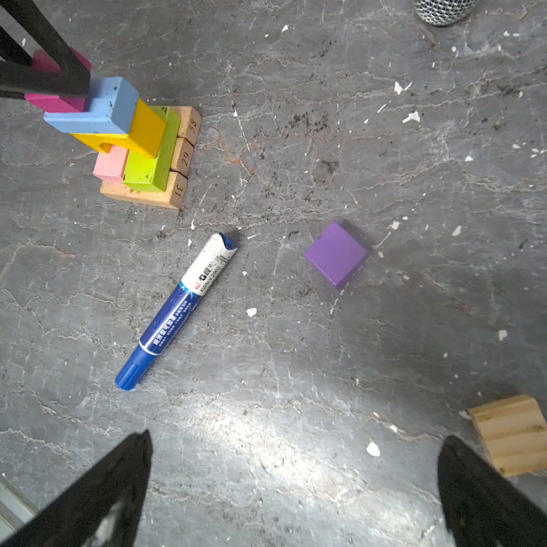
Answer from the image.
Can you see the table? Yes or no? -> yes
The tower seen at (141, 141) — depth in centimetres? -> The tower seen at (141, 141) sits 21.4cm from the camera.
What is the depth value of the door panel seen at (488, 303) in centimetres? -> The camera can't see the door panel from here.
